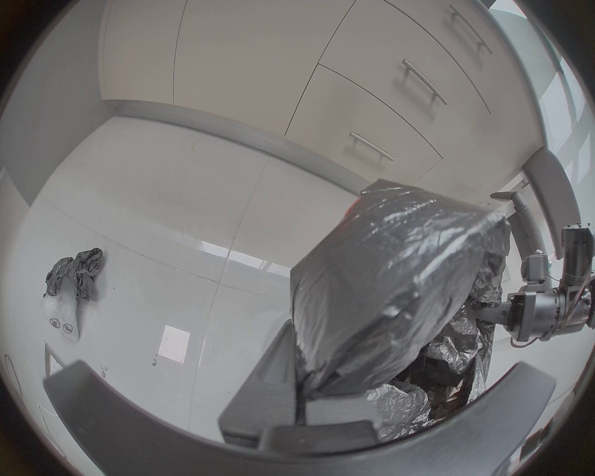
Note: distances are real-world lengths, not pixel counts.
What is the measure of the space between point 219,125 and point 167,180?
246 mm

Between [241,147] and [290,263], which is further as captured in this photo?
[241,147]

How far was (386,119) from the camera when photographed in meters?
0.32

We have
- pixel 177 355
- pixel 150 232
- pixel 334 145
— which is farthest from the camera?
pixel 334 145

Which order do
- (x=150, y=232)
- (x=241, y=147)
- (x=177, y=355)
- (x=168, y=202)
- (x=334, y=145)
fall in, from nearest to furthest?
(x=177, y=355) → (x=150, y=232) → (x=168, y=202) → (x=334, y=145) → (x=241, y=147)

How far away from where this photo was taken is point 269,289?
32.9 centimetres

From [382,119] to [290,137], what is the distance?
0.26m

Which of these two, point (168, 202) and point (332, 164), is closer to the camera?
point (168, 202)

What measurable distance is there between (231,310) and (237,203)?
25.7cm

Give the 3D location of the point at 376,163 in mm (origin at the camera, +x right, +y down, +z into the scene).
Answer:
(248, -236, 446)

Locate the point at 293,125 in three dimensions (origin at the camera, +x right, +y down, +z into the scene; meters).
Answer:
(-0.012, -0.313, 0.386)

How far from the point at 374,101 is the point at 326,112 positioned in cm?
12.6

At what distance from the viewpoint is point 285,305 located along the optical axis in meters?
0.33

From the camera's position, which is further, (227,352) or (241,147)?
(241,147)

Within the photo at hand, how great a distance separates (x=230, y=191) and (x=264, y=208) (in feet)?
0.34

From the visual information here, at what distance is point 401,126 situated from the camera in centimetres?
32.9

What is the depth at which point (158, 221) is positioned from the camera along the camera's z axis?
28.8 centimetres

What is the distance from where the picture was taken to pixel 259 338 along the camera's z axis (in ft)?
0.91

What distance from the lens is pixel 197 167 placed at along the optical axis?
38.6 centimetres

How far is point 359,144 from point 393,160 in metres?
0.11

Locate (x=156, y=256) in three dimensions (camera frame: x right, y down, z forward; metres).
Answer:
(-0.290, 0.038, 0.261)

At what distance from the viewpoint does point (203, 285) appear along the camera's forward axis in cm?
28.0

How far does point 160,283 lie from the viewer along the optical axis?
0.804 ft
